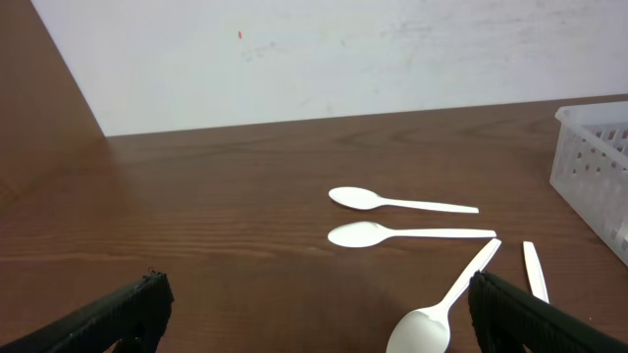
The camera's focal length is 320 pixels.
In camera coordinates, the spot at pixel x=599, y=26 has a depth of 478 mm.
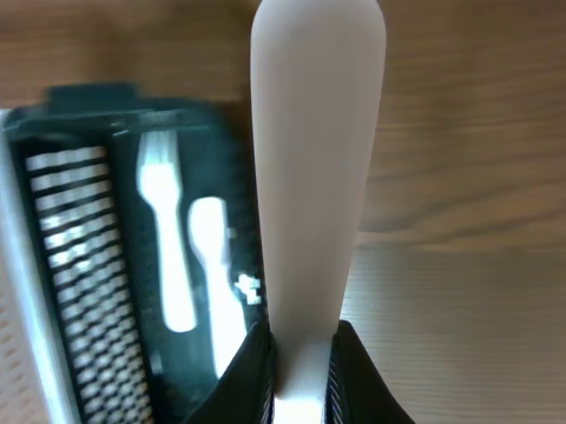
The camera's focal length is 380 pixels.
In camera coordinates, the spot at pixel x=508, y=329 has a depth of 271 mm.
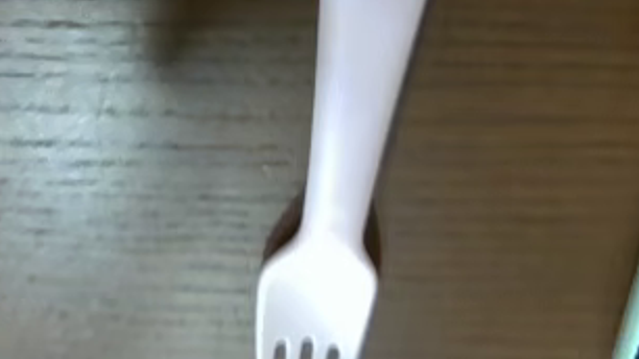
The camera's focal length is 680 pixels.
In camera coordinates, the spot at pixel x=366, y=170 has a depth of 126 mm.
